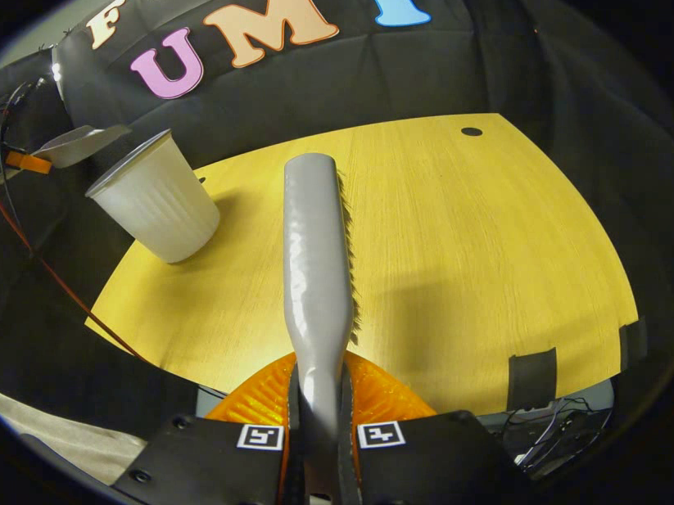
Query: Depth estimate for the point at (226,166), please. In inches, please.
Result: 30.5 inches
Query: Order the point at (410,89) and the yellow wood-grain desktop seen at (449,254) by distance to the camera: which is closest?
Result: the yellow wood-grain desktop seen at (449,254)
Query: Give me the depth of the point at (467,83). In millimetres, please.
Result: 553 millimetres
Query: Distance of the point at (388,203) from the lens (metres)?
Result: 0.418 metres
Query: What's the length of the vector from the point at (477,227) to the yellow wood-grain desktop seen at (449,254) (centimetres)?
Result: 6.8 centimetres
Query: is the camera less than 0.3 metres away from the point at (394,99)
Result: no
